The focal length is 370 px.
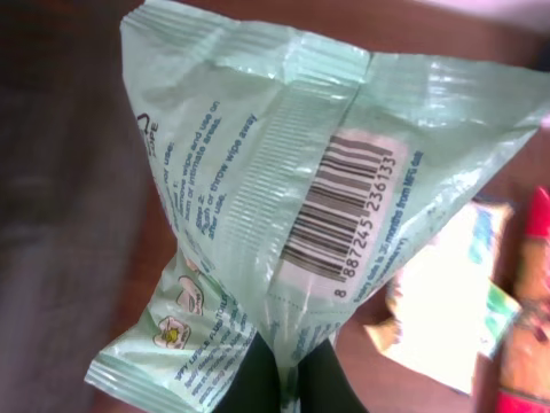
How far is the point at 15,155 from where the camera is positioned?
390 mm

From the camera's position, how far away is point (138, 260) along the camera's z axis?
16.56 inches

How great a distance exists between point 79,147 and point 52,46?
0.12 metres

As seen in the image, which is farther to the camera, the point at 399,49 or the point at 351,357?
the point at 399,49

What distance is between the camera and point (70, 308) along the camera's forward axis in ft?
1.23

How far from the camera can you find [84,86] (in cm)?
40.6

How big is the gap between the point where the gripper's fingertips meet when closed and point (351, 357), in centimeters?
36.6

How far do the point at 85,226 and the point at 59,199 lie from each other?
0.04 m

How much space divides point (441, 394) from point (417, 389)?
3.0cm

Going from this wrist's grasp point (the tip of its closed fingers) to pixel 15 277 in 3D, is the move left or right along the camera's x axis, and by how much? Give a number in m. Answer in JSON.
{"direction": "left", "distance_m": 0.257}

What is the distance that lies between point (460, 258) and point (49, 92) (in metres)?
0.47

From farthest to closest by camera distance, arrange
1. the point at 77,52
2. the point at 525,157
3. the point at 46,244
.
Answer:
the point at 525,157 → the point at 77,52 → the point at 46,244

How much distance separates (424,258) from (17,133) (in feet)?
1.46

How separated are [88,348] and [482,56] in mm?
602

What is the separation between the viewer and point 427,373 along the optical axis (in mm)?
387

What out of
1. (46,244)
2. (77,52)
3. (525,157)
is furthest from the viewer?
(525,157)

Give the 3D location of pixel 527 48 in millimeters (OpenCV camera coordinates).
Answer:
(363, -226, 511)

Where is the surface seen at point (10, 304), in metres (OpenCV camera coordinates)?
(-0.255, 0.095, 0.370)

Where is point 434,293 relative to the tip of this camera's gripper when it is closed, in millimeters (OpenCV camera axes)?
(168, 59, 295)

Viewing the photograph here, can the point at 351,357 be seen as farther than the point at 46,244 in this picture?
Yes

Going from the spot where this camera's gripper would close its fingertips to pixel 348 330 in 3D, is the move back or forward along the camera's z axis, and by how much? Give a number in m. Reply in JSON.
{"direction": "forward", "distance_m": 0.332}

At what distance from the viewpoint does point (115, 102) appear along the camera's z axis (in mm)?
407

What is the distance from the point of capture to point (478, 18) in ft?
1.68

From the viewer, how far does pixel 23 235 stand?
380mm

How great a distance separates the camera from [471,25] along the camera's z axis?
0.51 m

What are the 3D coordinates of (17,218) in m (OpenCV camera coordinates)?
(-0.256, 0.012, 0.381)
